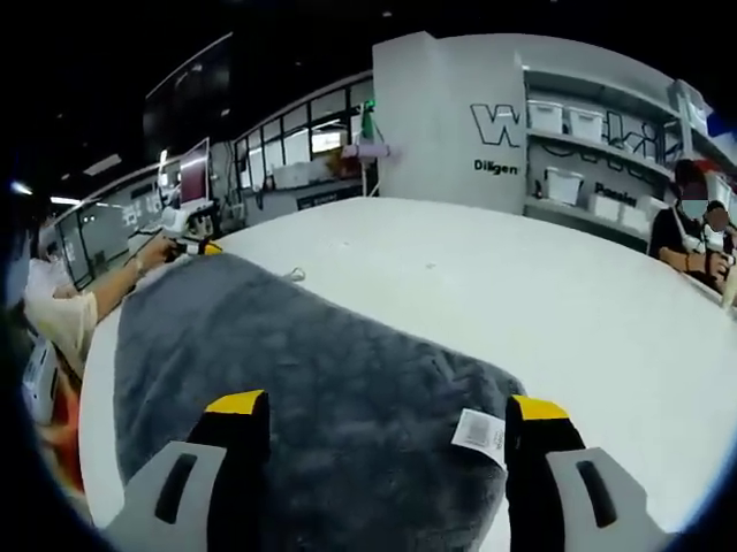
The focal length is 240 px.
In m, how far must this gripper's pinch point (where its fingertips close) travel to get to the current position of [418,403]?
0.048

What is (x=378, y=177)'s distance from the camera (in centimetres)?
272.7

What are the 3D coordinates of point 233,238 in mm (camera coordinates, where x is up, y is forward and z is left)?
(158, 668, 478)

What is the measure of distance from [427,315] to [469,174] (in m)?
2.493

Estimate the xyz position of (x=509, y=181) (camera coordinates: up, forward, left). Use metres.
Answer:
(1.070, 2.041, -1.273)

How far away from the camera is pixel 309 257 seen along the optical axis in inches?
18.12

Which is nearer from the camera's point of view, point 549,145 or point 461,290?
point 461,290

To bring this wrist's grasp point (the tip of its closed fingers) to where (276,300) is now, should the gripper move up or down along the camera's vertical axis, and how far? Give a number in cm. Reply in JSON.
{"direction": "up", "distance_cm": 3.8}

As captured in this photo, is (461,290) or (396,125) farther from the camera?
(396,125)

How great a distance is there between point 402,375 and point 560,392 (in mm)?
145

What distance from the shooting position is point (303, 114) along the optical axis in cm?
372.5

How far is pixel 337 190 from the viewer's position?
247.6 cm

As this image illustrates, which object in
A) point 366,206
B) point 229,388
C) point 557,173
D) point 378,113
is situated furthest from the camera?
point 378,113

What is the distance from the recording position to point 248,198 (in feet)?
8.564

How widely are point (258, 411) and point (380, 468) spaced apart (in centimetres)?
8.4

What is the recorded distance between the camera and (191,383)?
16.7cm

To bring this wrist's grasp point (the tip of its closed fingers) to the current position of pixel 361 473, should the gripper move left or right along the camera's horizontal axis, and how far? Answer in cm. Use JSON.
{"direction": "left", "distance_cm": 2.4}

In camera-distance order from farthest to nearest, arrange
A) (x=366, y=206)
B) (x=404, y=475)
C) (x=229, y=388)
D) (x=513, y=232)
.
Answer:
(x=366, y=206) > (x=513, y=232) > (x=229, y=388) > (x=404, y=475)

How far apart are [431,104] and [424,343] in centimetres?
278.2

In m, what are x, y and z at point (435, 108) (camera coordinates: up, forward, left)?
(1.928, 2.062, -0.575)

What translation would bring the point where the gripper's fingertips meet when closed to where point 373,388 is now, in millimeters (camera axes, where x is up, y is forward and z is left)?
(-23, 51, 18)

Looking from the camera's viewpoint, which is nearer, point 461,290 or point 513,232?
point 461,290

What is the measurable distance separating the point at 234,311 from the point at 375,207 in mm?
728

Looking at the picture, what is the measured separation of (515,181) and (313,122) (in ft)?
12.201

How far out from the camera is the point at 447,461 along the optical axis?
0.387ft

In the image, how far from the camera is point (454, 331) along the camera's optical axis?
248 mm

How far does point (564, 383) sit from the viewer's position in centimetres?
16.5
